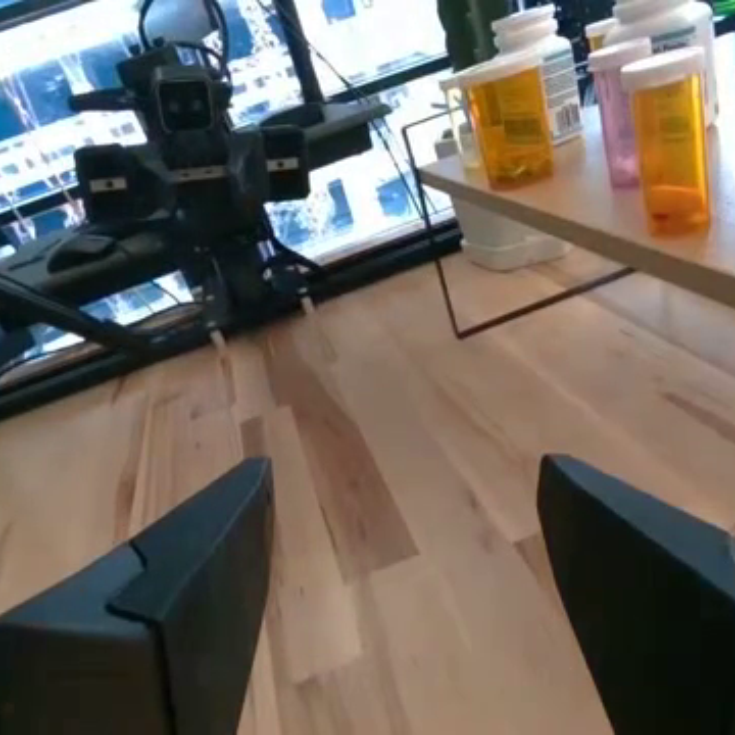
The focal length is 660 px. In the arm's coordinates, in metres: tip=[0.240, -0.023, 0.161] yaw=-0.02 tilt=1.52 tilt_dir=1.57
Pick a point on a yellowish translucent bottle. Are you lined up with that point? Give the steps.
Yellowish translucent bottle: pixel (501, 82)
Spot straight below the gripper: below the image
Error right in the image: about 0.079 m
Error up in the image: about 0.286 m
Image right, in the arm's axes = (cos(yaw), sin(yaw)) = (cos(-0.02), sin(-0.02)) = (1.000, -0.020)
Image up, in the arm's axes = (-sin(yaw), cos(yaw)) = (0.020, 1.000)
Move = error right * image right + error up * image up = 0.079 * (1.000, -0.020) + 0.286 * (0.020, 1.000) = (0.085, 0.284) m
Target = tip + move = (0.240, -0.023) + (0.085, 0.284) = (0.325, 0.261) m
Length of the move = sqrt(0.085^2 + 0.284^2) = 0.296 m
Lined up (within 0.02 m)? 0.296 >= 0.02, so no
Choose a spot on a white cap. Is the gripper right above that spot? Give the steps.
White cap: pixel (660, 70)
Spot straight below the gripper: below the image
Error right in the image: about 0.108 m
Error up in the image: about 0.155 m
Image right, in the arm's axes = (cos(yaw), sin(yaw)) = (cos(-0.02), sin(-0.02)) = (1.000, -0.020)
Image up, in the arm's axes = (-sin(yaw), cos(yaw)) = (0.020, 1.000)
Move = error right * image right + error up * image up = 0.108 * (1.000, -0.020) + 0.155 * (0.020, 1.000) = (0.111, 0.153) m
Target = tip + move = (0.240, -0.023) + (0.111, 0.153) = (0.351, 0.130) m
Length of the move = sqrt(0.111^2 + 0.153^2) = 0.189 m
Lined up (within 0.02 m)? 0.189 >= 0.02, so no
